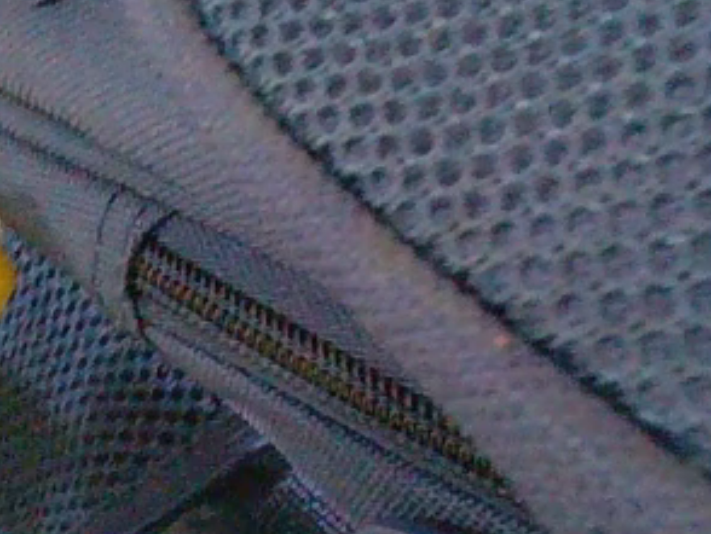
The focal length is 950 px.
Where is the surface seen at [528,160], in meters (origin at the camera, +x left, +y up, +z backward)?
(-0.013, 0.008, -0.072)

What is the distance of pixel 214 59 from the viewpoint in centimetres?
8.7

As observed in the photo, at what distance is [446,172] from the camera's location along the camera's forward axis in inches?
2.95

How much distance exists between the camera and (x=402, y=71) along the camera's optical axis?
7.9cm

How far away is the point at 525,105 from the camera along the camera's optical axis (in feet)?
0.239

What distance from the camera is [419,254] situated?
7.4 cm

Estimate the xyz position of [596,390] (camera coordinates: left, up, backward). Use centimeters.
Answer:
(-1.7, -0.9, -6.6)

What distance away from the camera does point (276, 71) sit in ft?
0.274

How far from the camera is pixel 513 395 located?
68 mm

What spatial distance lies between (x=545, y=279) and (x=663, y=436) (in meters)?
0.014

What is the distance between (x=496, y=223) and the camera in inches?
2.80

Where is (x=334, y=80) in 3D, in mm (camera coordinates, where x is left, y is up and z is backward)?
(2, 16, -81)

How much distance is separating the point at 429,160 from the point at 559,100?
11mm

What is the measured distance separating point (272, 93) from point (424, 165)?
17 millimetres

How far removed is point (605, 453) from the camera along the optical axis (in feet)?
0.211
